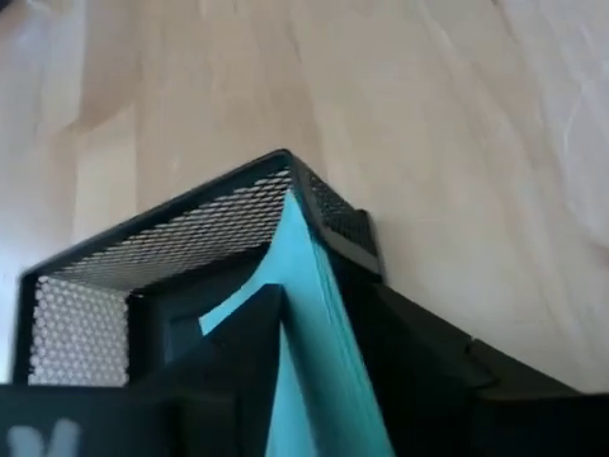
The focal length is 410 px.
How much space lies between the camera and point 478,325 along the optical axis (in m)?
0.113

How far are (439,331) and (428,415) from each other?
0.015m

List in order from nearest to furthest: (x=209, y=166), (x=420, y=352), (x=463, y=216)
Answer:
1. (x=420, y=352)
2. (x=463, y=216)
3. (x=209, y=166)

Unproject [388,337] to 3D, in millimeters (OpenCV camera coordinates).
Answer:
(17, 22, 85)

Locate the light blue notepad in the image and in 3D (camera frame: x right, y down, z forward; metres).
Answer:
(312, 333), at (0.002, 0.022, 0.088)

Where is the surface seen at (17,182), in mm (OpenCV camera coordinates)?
(-184, -30, 249)

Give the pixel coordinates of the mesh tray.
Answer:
(183, 235)

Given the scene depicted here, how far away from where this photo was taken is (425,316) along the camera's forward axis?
0.279 feet

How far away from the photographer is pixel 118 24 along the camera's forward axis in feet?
0.813

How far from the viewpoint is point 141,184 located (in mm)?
193

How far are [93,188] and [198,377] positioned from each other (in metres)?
0.185

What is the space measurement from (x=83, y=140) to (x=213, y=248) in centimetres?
14.5

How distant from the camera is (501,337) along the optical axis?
0.361 feet

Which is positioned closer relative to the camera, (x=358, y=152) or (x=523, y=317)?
(x=523, y=317)

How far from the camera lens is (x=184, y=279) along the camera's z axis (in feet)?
0.499

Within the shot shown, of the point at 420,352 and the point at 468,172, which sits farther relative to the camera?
the point at 468,172

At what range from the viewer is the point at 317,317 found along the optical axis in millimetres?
87

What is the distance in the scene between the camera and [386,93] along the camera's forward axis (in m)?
0.148

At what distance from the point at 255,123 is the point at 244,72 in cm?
3.0
